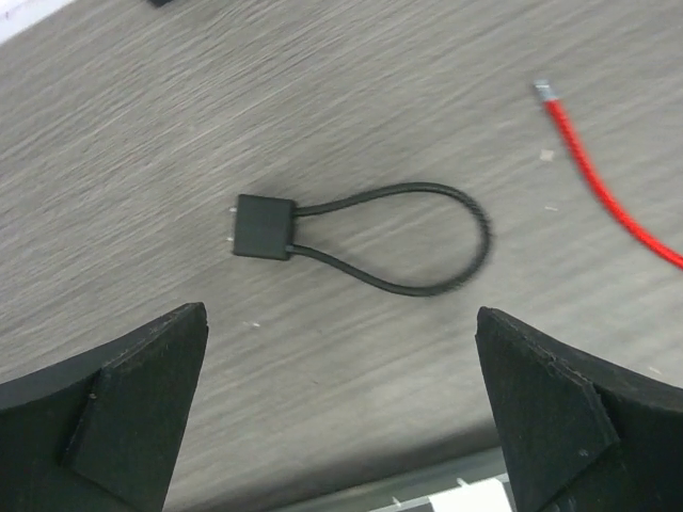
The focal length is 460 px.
Question: Estimate the distance between the camera and the point at (440, 195).
1: 5 in
2: 10 in
3: 3 in
4: 19 in
Answer: 2

Question: I'm wondering how far the point at (404, 462) is from the point at (144, 313).
1: 5 in
2: 10 in
3: 7 in
Answer: 3

Question: What's the distance to the point at (489, 287) from the camera position?
1: 10 in
2: 7 in
Answer: 1

Question: How much is the distance from the point at (19, 28) to the point at (489, 287)?
1: 6 in
2: 26 in
3: 13 in
4: 54 in
Answer: 3

Question: Distance of the point at (19, 28) from the lens?
1: 11 in
2: 16 in
Answer: 1

Question: Distance from camera to the point at (258, 397): does it exceed 6 in?
1: No
2: Yes
Answer: 2

Question: Measure the point at (143, 148) to the point at (440, 195), straight line.
1: 7 in
2: 3 in
3: 30 in
4: 14 in
Answer: 1

Question: How far is the point at (404, 462) from where the picture was taken?
1: 10 in
2: 6 in
Answer: 1

